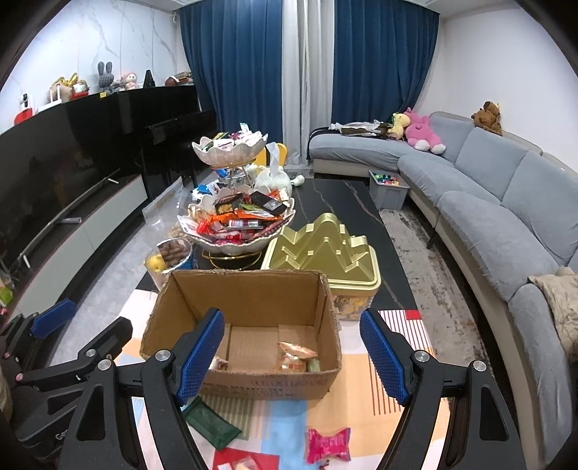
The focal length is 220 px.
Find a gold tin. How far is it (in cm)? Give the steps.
Location: (320, 245)
Edge pixels: (281, 231), (377, 289)
Size in the image = sqrt((377 - 281)^2 + (289 - 231)^2) = 112 px
Physical size: about 18.9 cm
Distance = focal length * physical size / size in the image = 220 * 18.9 / 112 = 37.1 cm
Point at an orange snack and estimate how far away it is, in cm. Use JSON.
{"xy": [293, 352], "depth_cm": 32.9}
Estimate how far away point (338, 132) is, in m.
1.834
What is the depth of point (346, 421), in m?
0.259
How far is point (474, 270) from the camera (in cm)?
75.0
